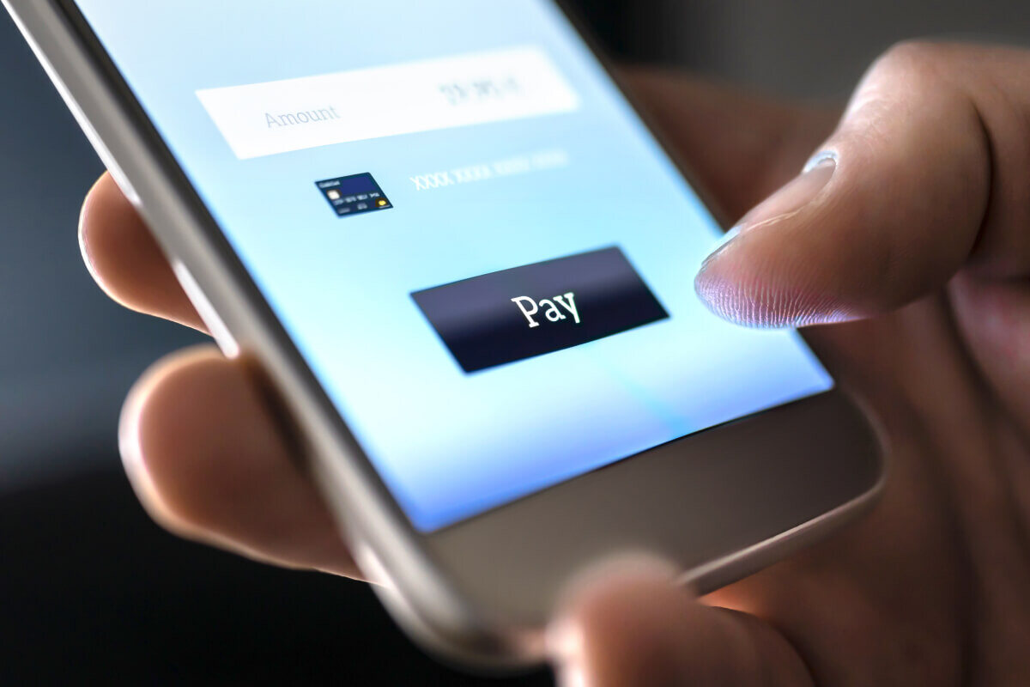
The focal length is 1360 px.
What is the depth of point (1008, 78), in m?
0.231
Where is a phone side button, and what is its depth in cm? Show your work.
Location: (206, 310)
Endpoints: (173, 259), (235, 356)
Span in pixels = sqrt((235 - 173)**2 + (356 - 259)**2) = 115 px
Actual span ~ 1.7 cm
Depth = focal length * actual span / span in pixels = 1360 * 1.7 / 115 = 20.1 cm
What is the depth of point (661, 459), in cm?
20.7
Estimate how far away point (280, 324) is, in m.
0.197
